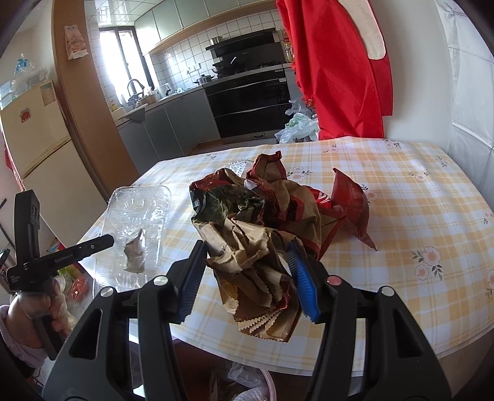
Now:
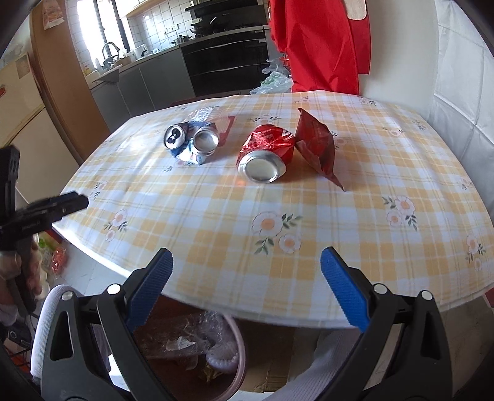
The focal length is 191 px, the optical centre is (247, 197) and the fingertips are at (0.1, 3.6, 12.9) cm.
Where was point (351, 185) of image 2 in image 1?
[383, 243]
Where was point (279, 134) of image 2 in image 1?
[315, 197]
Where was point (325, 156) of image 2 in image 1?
[360, 220]
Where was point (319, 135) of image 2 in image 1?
[353, 196]
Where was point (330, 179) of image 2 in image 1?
[363, 241]
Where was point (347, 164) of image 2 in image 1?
[379, 221]
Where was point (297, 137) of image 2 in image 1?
[333, 200]
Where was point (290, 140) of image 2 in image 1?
[327, 203]
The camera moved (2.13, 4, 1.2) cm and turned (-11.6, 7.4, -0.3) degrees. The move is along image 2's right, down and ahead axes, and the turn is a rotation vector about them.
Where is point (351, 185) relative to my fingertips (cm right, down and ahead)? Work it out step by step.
In image 1: (383, 243)
Lens distortion: too large to triangulate
Estimated depth ~ 25.5 cm
Right of the camera ~ 15.5 cm
Down from the camera ~ -1.8 cm
From the fingertips = (right, down, depth) - fingertips = (15.5, -1.8, 25.5) - (0.1, 3.6, 12.9) = (15.4, -5.4, 12.6) cm
Between the fingers? no
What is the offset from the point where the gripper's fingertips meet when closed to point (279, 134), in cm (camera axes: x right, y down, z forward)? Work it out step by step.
In image 1: (315, 197)
Lens distortion: too large to triangulate
Estimated depth ~ 28.9 cm
Right of the camera ~ 5.1 cm
Down from the camera ~ -10.0 cm
From the fingertips = (right, down, depth) - fingertips = (5.1, -10.0, 28.9) - (0.1, 3.6, 12.9) = (5.0, -13.6, 16.0) cm
Between the fingers? no
